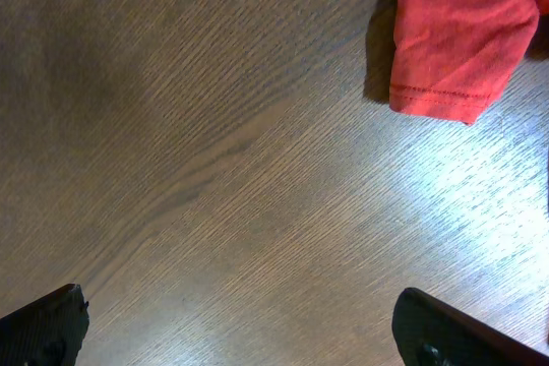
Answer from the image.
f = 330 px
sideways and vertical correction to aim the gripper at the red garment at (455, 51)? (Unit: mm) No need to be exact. 117 millimetres to the right / 62 millimetres up
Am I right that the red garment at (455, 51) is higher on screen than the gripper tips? yes
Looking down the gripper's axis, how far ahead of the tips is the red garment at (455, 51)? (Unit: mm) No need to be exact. approx. 121 millimetres
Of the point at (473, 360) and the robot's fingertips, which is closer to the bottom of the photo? the point at (473, 360)
